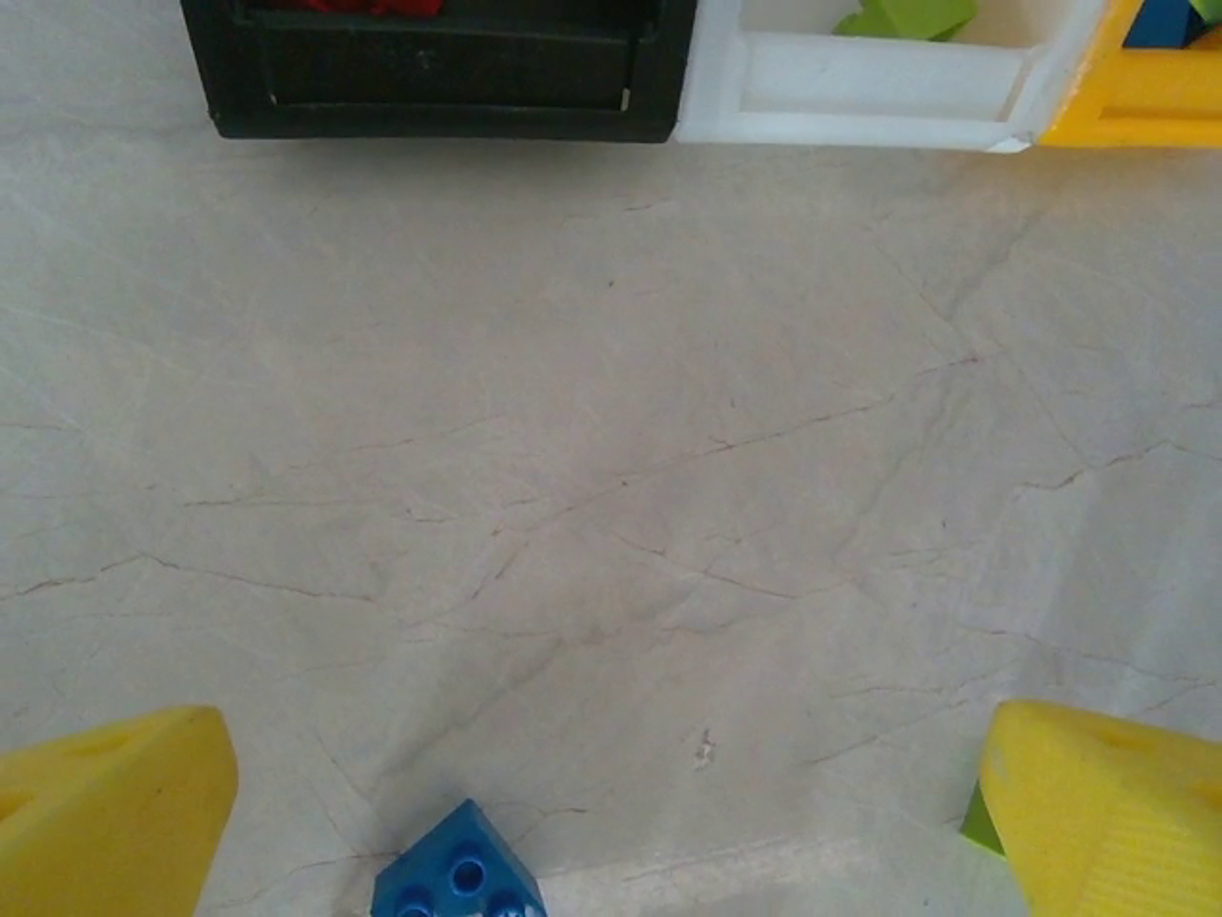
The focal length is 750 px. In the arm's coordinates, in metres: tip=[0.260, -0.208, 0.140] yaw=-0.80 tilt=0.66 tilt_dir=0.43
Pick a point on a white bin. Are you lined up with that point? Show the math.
White bin: pixel (774, 77)
Where the gripper would land if lowered vertically: (494, 658)
Offset right in the picture ≈ 0.070 m
Offset up in the picture ≈ 0.157 m
Picture right, in the arm's axes = (cos(yaw), sin(yaw)) = (cos(-0.80), sin(-0.80)) = (0.697, -0.717)
Picture up, in the arm's axes = (-sin(yaw), cos(yaw)) = (0.717, 0.697)
Move = offset right · picture right + offset up · picture up = 0.070 · (0.697, -0.717) + 0.157 · (0.717, 0.697) = (0.161, 0.059) m
Goal = tip + move = (0.260, -0.208) + (0.161, 0.059) = (0.421, -0.149) m
Distance to move = √(0.161² + 0.059²) = 0.171 m
Lined up (within 0.02 m)? 0.171 ≥ 0.02, so no
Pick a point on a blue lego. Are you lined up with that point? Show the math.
Blue lego: pixel (461, 870)
Where the gripper would land if lowered vertically: (494, 658)
Offset right in the picture ≈ -0.010 m
Offset up in the picture ≈ -0.049 m
Picture right, in the arm's axes = (cos(yaw), sin(yaw)) = (cos(-0.80), sin(-0.80)) = (0.697, -0.717)
Picture up, in the arm's axes = (-sin(yaw), cos(yaw)) = (0.717, 0.697)
Move = offset right · picture right + offset up · picture up = -0.010 · (0.697, -0.717) + (-0.049) · (0.717, 0.697) = (-0.042, -0.027) m
Goal = tip + move = (0.260, -0.208) + (-0.042, -0.027) = (0.218, -0.235) m
Distance to move = √((-0.042)² + (-0.027)²) = 0.050 m
Lined up (within 0.02 m)? 0.050 ≥ 0.02, so no
